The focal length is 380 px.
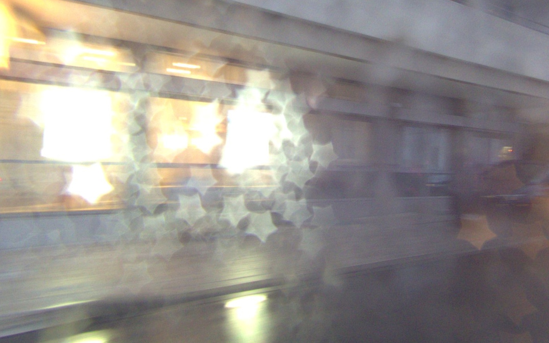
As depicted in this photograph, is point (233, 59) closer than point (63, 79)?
No

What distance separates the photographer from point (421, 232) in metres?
7.97

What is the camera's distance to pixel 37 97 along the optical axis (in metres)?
6.40

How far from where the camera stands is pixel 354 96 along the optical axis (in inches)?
396

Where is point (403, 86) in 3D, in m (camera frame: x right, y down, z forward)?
(3.57, -2.26, 10.69)

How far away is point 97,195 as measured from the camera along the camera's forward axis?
7.09 m

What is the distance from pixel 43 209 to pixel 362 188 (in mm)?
7493

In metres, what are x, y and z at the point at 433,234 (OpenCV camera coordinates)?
(3.23, 1.22, 8.01)

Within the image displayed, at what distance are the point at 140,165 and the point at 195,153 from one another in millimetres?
1344

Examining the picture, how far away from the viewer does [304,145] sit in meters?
9.59

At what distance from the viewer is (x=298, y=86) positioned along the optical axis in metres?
9.28

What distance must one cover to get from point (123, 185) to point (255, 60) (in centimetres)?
378

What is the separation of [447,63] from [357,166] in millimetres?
3207

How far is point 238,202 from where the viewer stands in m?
8.15

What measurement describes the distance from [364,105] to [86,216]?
6.81 metres

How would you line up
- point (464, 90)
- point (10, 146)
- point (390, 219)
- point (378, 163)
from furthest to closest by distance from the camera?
point (464, 90) > point (378, 163) > point (390, 219) > point (10, 146)

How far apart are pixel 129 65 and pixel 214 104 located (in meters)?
1.90

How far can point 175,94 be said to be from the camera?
7.46 metres

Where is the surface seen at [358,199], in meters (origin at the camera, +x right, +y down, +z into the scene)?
(2.20, 0.68, 10.16)

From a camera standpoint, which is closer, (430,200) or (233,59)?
(233,59)

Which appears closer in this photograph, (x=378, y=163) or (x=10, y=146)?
(x=10, y=146)

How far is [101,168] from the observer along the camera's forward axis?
724cm

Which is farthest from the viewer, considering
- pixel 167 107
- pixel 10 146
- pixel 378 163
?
pixel 378 163
